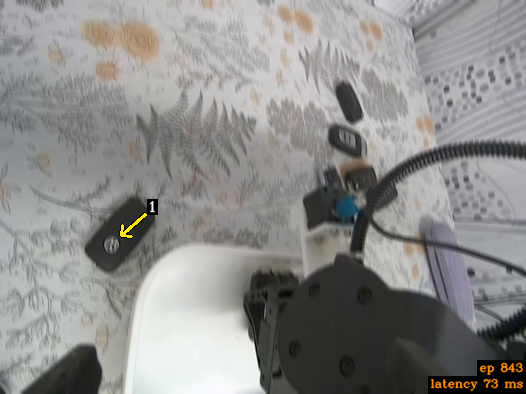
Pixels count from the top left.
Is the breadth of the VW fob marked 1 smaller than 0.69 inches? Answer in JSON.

{"answer": false}

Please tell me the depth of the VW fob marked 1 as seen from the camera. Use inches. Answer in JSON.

{"answer_in": 10.5}

